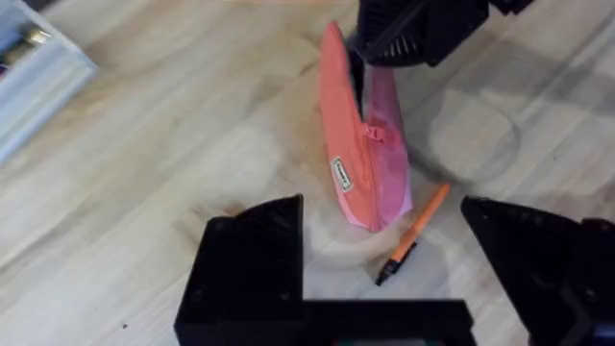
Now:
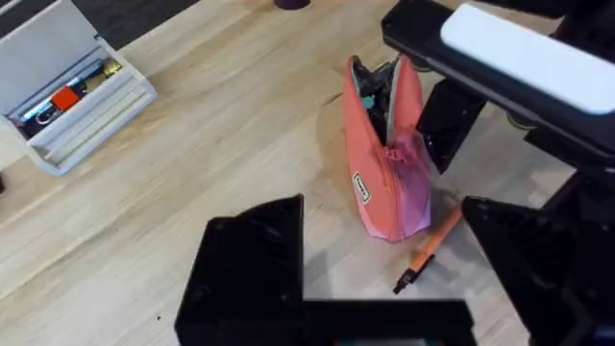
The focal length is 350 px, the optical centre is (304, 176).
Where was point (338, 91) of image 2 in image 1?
[308, 62]
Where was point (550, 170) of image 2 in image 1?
[530, 147]
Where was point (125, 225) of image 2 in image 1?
[76, 225]
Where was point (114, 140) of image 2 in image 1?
[52, 126]
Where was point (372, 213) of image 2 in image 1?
[352, 201]
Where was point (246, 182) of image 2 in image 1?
[211, 170]
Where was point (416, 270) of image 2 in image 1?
[398, 260]
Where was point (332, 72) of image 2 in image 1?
[302, 39]
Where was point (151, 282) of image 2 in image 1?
[112, 287]
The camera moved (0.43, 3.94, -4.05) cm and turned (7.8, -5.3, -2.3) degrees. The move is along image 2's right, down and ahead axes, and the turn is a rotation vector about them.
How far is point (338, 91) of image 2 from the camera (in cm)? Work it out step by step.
Match in image 1: (308, 62)
Lens distortion: small
Corrected for the turn = (308, 62) rotated by (-7.8, 5.3, 2.3) degrees = (343, 113)
Parallax in y = 113 - 91 = 22 px
Pixels from centre = 113 - 176 = -63 px
Depth = (focal length · move down - pixels from centre · move ahead) / parallax = (350 · 3.94 - (-63) · (-4.05)) / 22 = (1379 - 255.15) / 22 = 1123.85 / 22 = 51.1 cm
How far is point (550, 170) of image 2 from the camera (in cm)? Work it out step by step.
Match in image 1: (530, 147)
Lens distortion: small
Corrected for the turn = (530, 147) rotated by (-7.8, 5.3, 2.3) degrees = (579, 205)
Parallax in y = 205 - 170 = 35 px
Pixels from centre = 205 - 176 = 29 px
Depth = (focal length · move down - pixels from centre · move ahead) / parallax = (350 · 3.94 - 29 · (-4.05)) / 35 = (1379 - (-117.45)) / 35 = 1496.45 / 35 = 42.8 cm
